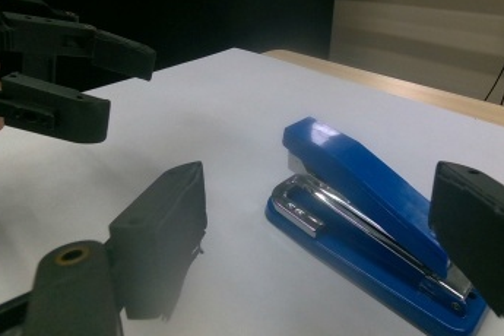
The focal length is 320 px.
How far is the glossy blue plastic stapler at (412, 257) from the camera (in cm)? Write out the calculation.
True size ≈ 12.7 cm
Endpoints: (289, 162), (484, 313)
Apparent size = √((484 - 289)² + (313 - 162)²) = 247 px
Depth = focal length · true size / apparent size = 320 · 12.7 / 247 = 16.5 cm
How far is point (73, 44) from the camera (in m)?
0.201
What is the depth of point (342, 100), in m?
0.359
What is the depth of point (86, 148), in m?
0.292
